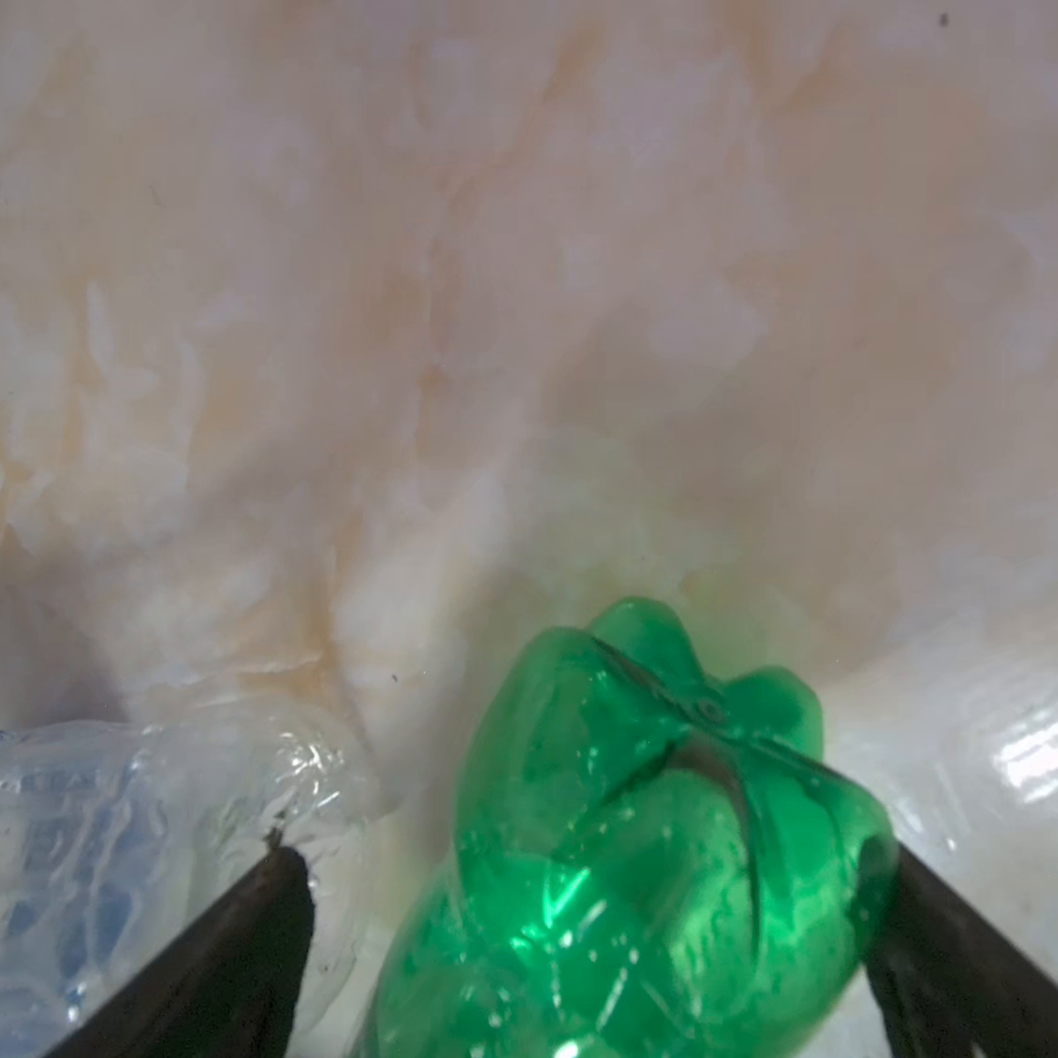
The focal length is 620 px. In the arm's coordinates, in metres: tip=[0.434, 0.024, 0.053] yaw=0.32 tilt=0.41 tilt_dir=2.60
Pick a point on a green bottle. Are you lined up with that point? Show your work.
Green bottle: at (639, 926)
Going straight down, the gripper lands at: (573, 872)
Gap right in the image ~ 0.013 m
Gap up in the image ~ 0.006 m (measured in the arm's xy plane; from this camera angle, the point appears below the landing spot)
Image right, in the arm's axes = (cos(yaw), sin(yaw)) = (cos(0.32), sin(0.32)) = (0.949, 0.315)
Image up, in the arm's axes = (-sin(yaw), cos(yaw)) = (-0.315, 0.949)
Move = gap right * image right + gap up * image up = 0.013 * (0.949, 0.315) + 0.006 * (-0.315, 0.949) = (0.010, 0.010) m
Target = tip + move = (0.434, 0.024) + (0.010, 0.010) = (0.444, 0.034) m
Distance to move = sqrt(0.010**2 + 0.010**2) = 0.014 m
Lined up (within 0.02 m)? 0.014 < 0.02, so yes
